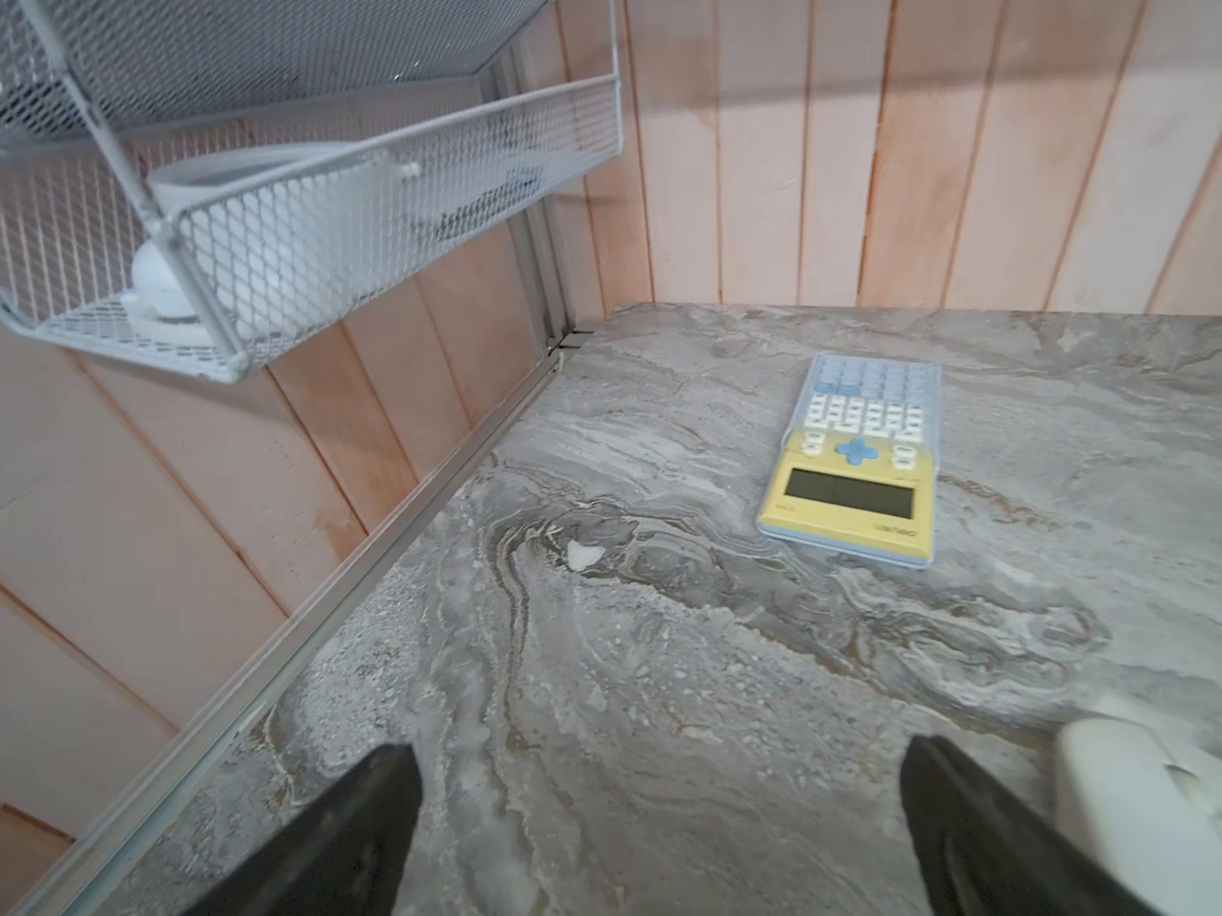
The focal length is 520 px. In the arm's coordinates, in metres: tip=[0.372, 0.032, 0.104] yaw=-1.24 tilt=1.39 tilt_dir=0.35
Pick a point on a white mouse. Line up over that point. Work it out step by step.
White mouse: at (1181, 824)
Spot straight below the gripper: below the picture
Error right in the picture ~ 0.131 m
Error up in the picture ~ 0.010 m
Picture right, in the arm's axes = (cos(yaw), sin(yaw)) = (cos(-1.24), sin(-1.24)) = (0.325, -0.946)
Picture up, in the arm's axes = (-sin(yaw), cos(yaw)) = (0.946, 0.325)
Move = error right * picture right + error up * picture up = 0.131 * (0.325, -0.946) + 0.010 * (0.946, 0.325) = (0.052, -0.121) m
Goal = tip + move = (0.372, 0.032) + (0.052, -0.121) = (0.424, -0.089) m
Distance to move = sqrt(0.052**2 + (-0.121)**2) = 0.132 m
Lined up before the move (within 0.02 m)? 0.132 >= 0.02, so no
